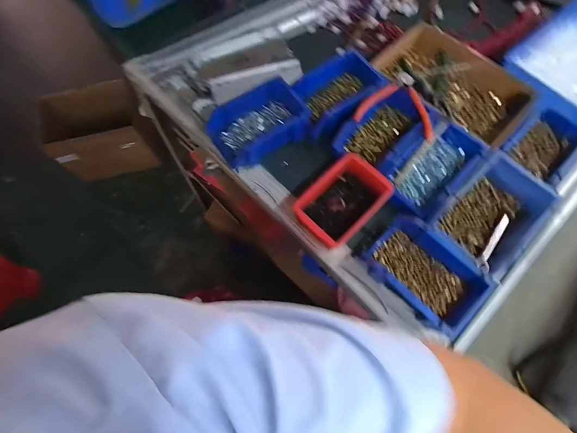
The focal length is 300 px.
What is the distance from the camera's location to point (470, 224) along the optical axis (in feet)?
1.65

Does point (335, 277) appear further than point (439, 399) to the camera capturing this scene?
Yes

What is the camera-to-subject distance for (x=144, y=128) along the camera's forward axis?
118.2cm

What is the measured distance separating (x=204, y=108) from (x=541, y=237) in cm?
66.3

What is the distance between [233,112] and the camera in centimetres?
54.2

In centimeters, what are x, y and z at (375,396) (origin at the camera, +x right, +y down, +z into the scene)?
(4.9, 10.2, 17.3)

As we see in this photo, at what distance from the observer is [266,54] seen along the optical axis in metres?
0.60

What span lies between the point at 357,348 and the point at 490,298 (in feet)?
1.45

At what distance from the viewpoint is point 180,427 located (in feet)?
0.40

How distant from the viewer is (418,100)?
504 millimetres

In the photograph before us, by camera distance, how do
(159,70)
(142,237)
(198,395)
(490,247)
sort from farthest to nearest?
(142,237), (159,70), (490,247), (198,395)

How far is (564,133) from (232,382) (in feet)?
2.21

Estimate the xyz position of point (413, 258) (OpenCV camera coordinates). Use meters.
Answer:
(0.197, 0.065, 0.479)

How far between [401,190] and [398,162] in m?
0.05

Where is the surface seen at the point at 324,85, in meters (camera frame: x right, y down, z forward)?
(0.070, -0.249, 0.580)

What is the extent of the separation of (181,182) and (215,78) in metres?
0.90

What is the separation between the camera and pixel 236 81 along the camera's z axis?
1.901 ft

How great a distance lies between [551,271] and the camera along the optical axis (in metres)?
0.52

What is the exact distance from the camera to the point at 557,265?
1.721 feet

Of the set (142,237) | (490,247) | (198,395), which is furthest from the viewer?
(142,237)

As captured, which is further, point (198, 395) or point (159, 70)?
point (159, 70)

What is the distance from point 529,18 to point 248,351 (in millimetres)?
913
